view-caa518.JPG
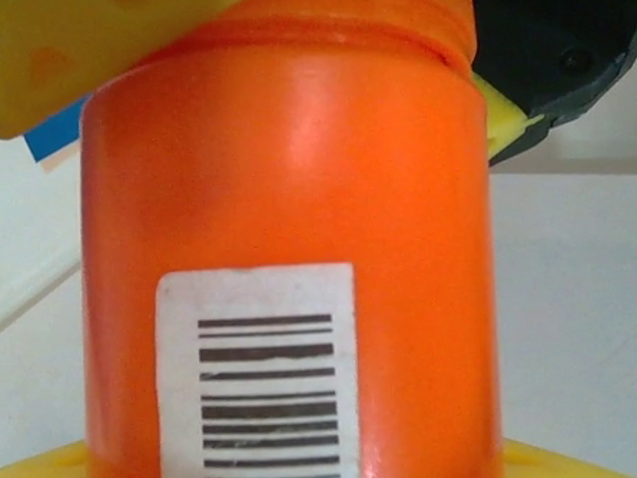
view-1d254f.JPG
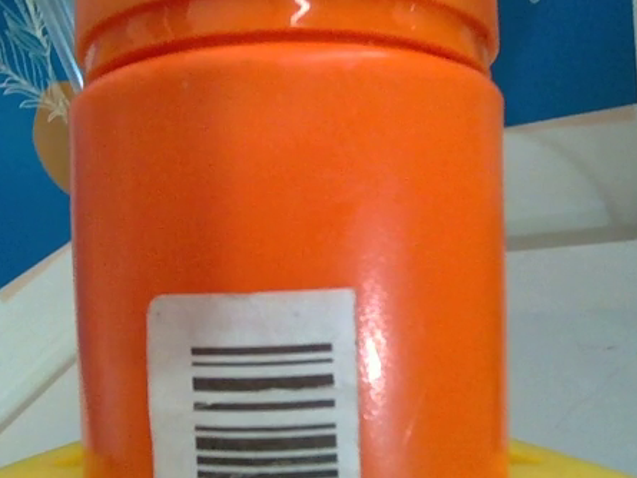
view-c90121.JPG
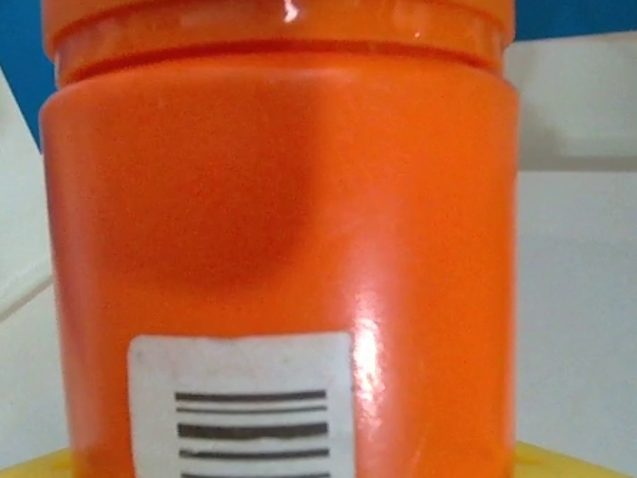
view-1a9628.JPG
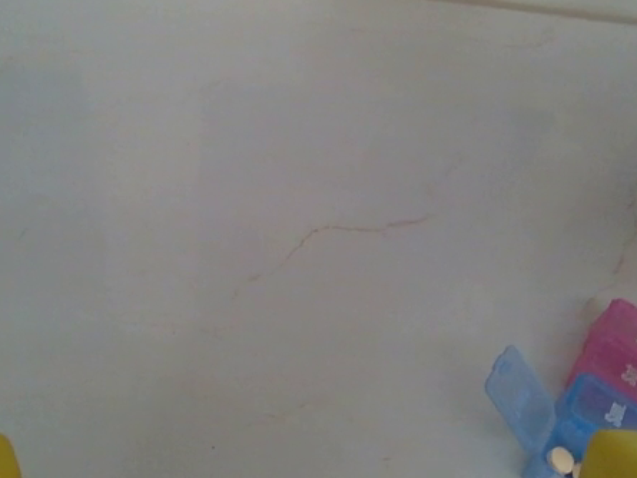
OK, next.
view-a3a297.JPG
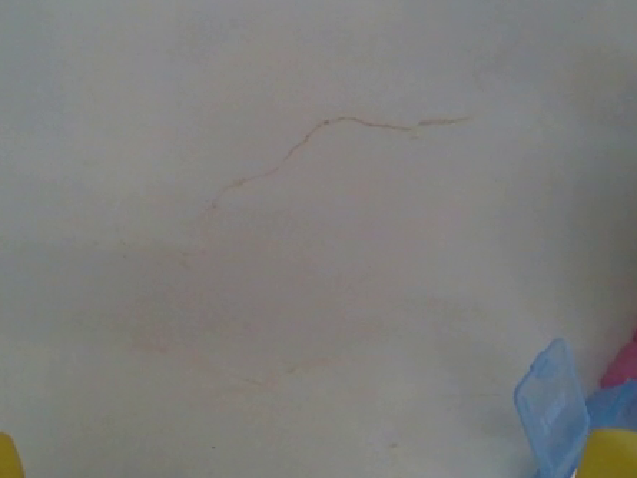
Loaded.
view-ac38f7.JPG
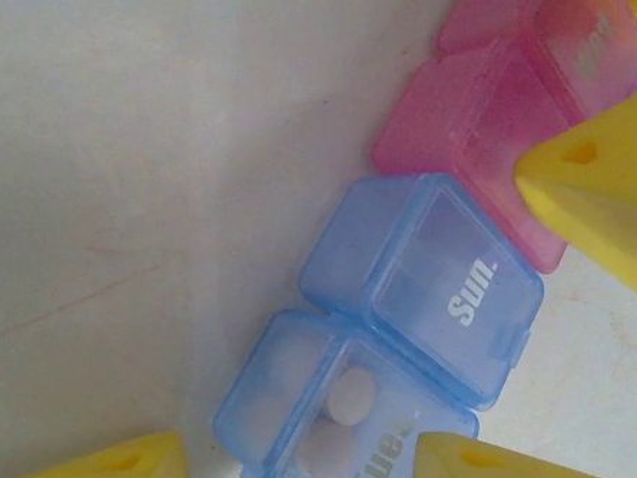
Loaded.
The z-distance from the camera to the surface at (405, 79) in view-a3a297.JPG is 261 mm.
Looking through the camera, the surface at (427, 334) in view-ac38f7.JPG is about 93 mm away.
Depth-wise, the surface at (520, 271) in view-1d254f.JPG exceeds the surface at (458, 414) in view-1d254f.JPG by 542 mm.
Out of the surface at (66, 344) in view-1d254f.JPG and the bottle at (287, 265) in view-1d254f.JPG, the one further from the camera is the surface at (66, 344) in view-1d254f.JPG.
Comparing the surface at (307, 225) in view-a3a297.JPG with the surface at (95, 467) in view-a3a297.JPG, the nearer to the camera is the surface at (95, 467) in view-a3a297.JPG.
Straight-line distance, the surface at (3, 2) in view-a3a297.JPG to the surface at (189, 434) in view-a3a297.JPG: 181 mm.
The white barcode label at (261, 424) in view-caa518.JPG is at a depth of 51 mm.
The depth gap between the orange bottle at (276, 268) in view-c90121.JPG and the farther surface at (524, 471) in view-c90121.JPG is 22 mm.
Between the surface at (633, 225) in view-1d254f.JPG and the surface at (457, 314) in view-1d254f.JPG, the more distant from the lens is the surface at (633, 225) in view-1d254f.JPG.
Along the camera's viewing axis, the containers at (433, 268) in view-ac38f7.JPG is 91 mm out.
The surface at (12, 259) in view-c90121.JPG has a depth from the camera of 599 mm.
